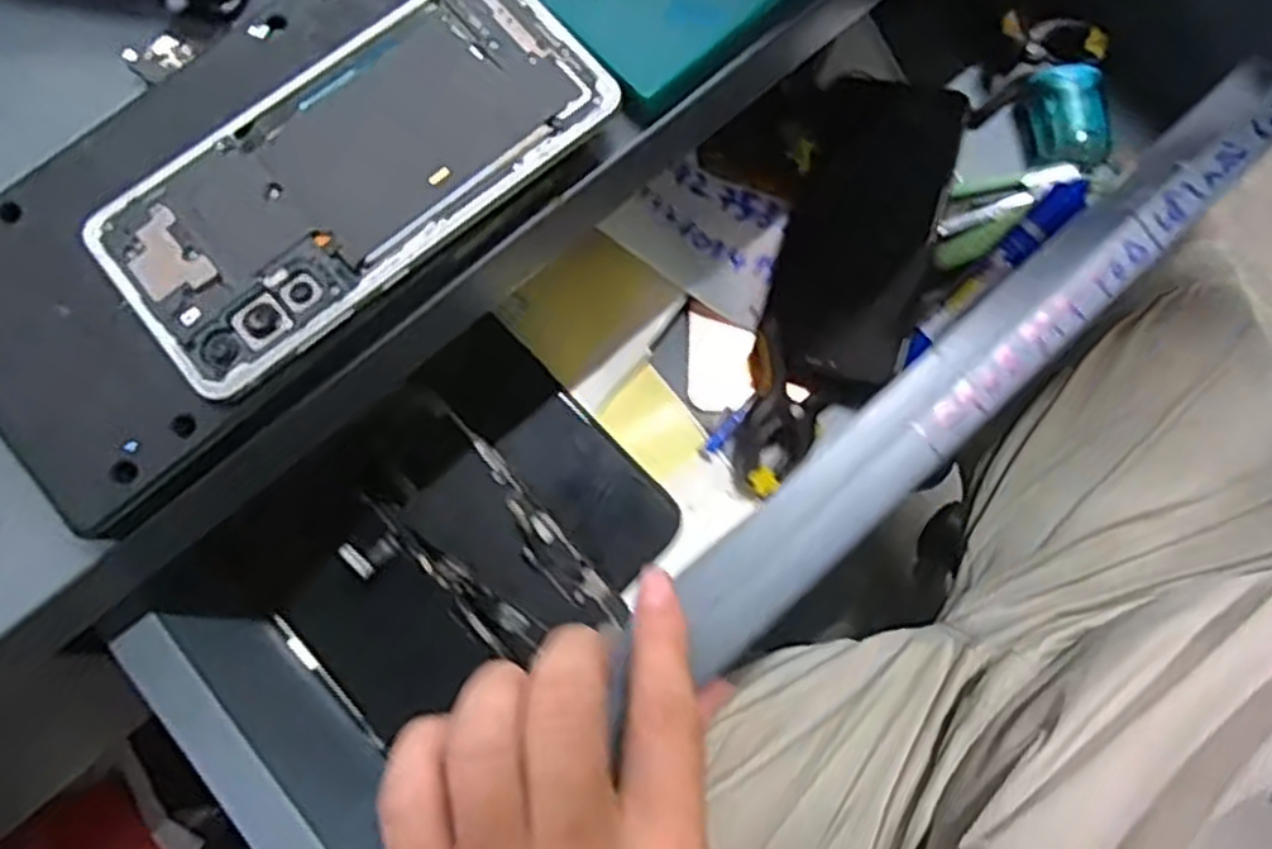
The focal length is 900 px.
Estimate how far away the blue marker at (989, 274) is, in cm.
44.2
